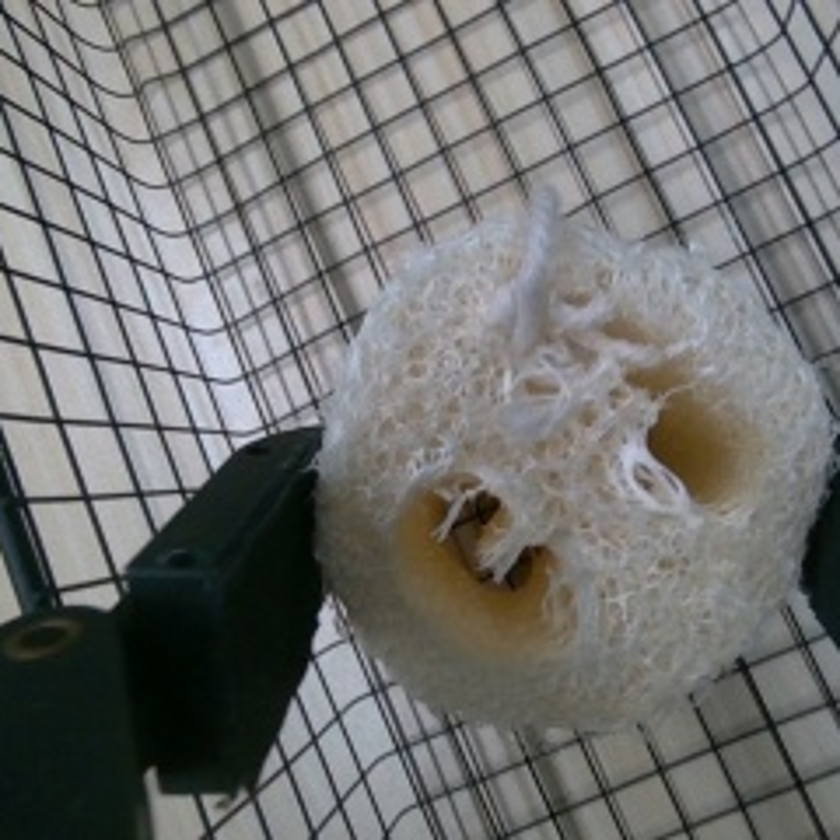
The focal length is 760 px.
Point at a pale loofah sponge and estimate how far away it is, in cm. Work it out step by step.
Location: (579, 425)
Edges: (478, 718), (651, 248)
Size in pixels = sqrt((651 - 478)^2 + (718 - 248)^2) = 501 px
Physical size: about 5.1 cm
Distance = focal length * physical size / size in pixels = 760 * 5.1 / 501 = 7.7 cm
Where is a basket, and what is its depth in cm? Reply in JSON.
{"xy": [169, 169], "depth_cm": 18.8}
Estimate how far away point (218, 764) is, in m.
0.069
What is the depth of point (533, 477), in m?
0.074
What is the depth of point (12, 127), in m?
0.195
